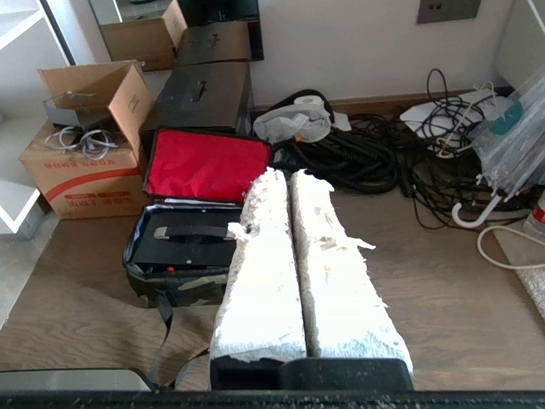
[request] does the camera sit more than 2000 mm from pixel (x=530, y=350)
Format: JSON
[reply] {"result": false}
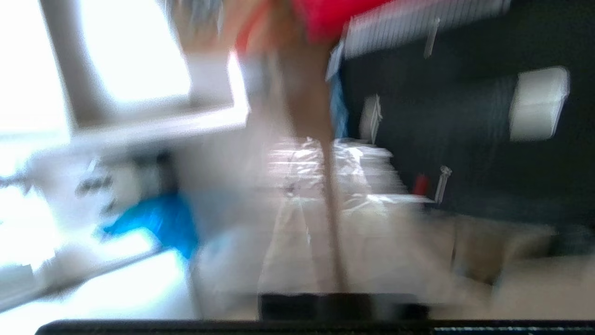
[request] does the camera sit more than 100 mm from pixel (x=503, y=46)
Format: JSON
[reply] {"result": true}
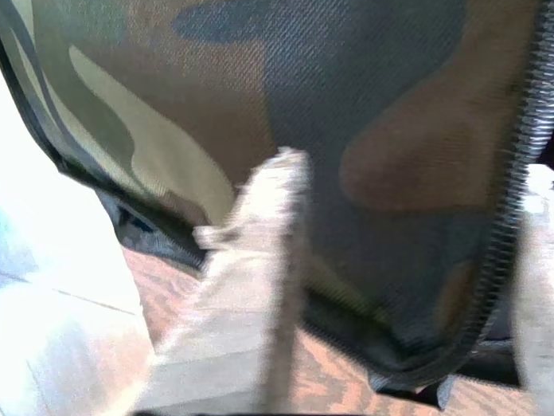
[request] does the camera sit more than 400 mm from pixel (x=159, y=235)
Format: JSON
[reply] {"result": false}
